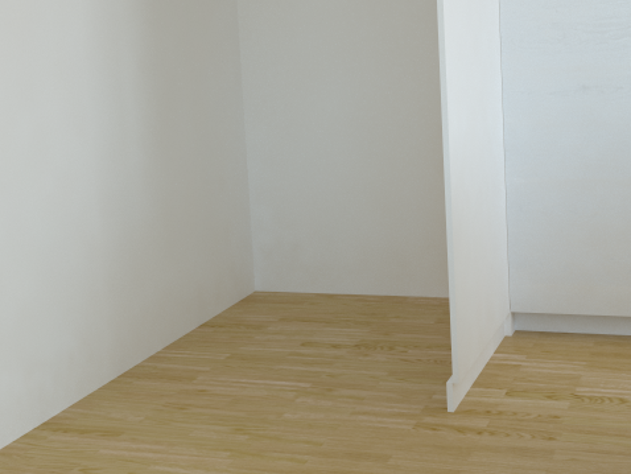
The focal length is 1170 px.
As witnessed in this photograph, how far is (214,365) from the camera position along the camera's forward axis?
15.2ft

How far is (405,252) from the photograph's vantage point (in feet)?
18.3

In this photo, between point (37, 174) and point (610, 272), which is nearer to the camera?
point (37, 174)

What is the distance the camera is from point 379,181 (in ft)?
18.2

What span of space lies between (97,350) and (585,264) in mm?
1928

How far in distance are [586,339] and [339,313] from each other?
112 cm

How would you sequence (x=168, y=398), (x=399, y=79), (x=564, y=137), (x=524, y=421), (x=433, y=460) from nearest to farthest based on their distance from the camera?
(x=433, y=460) → (x=524, y=421) → (x=168, y=398) → (x=564, y=137) → (x=399, y=79)

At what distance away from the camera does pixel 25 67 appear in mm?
3876

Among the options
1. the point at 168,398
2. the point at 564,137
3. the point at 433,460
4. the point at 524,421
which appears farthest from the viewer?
the point at 564,137

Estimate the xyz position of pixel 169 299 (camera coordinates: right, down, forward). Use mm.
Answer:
(-620, 264, 4950)

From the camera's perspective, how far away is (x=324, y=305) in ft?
18.1

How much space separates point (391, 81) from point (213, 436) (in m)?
2.22

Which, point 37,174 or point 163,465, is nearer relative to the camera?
point 163,465

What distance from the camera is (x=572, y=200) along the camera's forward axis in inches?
184

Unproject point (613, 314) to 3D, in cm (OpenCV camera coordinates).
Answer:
(115, 30, 471)

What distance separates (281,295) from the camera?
18.9ft

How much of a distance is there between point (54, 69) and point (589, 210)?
2.13 m

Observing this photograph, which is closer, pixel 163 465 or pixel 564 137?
pixel 163 465

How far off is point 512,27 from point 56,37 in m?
1.78

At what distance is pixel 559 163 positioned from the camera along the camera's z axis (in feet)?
15.3

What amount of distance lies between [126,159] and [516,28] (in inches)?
63.4

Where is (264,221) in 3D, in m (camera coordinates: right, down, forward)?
(-0.25, -0.08, 5.78)

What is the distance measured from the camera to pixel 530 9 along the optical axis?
459 centimetres
